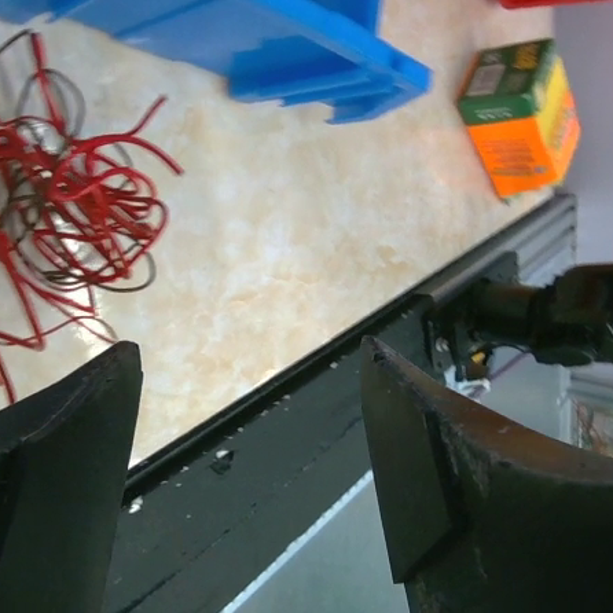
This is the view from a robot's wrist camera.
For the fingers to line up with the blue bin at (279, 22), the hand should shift 11 mm to the right.
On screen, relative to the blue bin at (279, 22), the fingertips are lower.
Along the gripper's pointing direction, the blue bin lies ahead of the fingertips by 125 mm.
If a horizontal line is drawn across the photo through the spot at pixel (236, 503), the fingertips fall above it.
